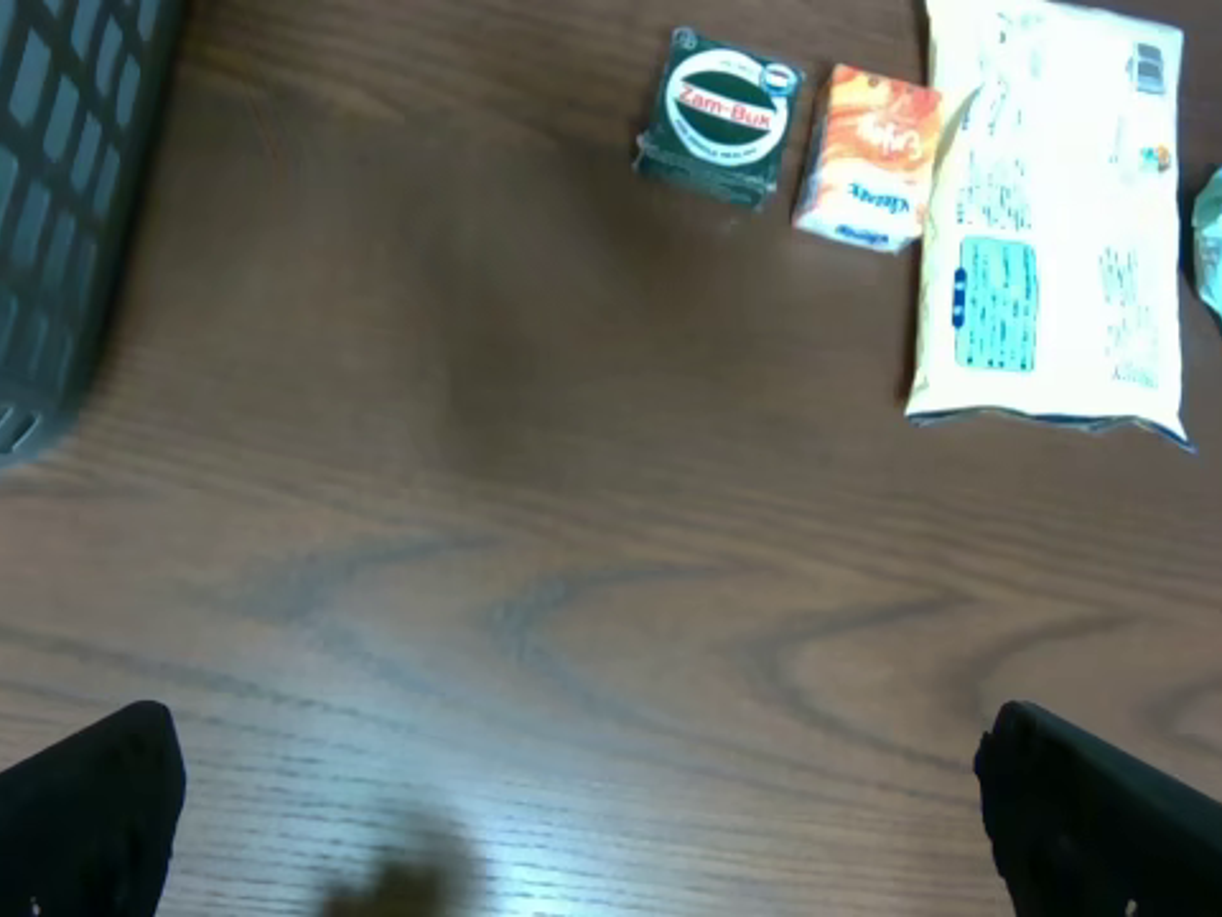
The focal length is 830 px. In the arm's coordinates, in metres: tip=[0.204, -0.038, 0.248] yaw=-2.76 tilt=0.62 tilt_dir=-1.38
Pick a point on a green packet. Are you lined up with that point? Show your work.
Green packet: pixel (711, 143)
Where the gripper would land if it went straight down: (488, 633)
Offset right in the image: about 0.091 m
Offset up in the image: about 0.211 m
Image right, in the arm's axes = (cos(yaw), sin(yaw)) = (cos(-2.76), sin(-2.76)) = (-0.928, -0.372)
Image up, in the arm's axes = (-sin(yaw), cos(yaw)) = (0.372, -0.928)
Move = offset right * image right + offset up * image up = 0.091 * (-0.928, -0.372) + 0.211 * (0.372, -0.928) = (-0.006, -0.230) m
Goal = tip + move = (0.204, -0.038) + (-0.006, -0.230) = (0.198, -0.268) m
Length of the move = sqrt((-0.006)^2 + (-0.230)^2) = 0.230 m
Lined up (within 0.02 m)? 0.230 >= 0.02, so no
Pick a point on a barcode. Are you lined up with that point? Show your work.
Barcode: pixel (1146, 67)
Where the gripper would land if it went straight down: (488, 633)
Offset right in the image: about 0.294 m
Offset up in the image: about 0.257 m
Image right, in the arm's axes = (cos(yaw), sin(yaw)) = (cos(-2.76), sin(-2.76)) = (-0.928, -0.372)
Image up, in the arm's axes = (-sin(yaw), cos(yaw)) = (0.372, -0.928)
Move = offset right * image right + offset up * image up = 0.294 * (-0.928, -0.372) + 0.257 * (0.372, -0.928) = (-0.177, -0.348) m
Goal = tip + move = (0.204, -0.038) + (-0.177, -0.348) = (0.027, -0.386) m
Length of the move = sqrt((-0.177)^2 + (-0.348)^2) = 0.390 m
Lined up (within 0.02 m)? 0.390 >= 0.02, so no
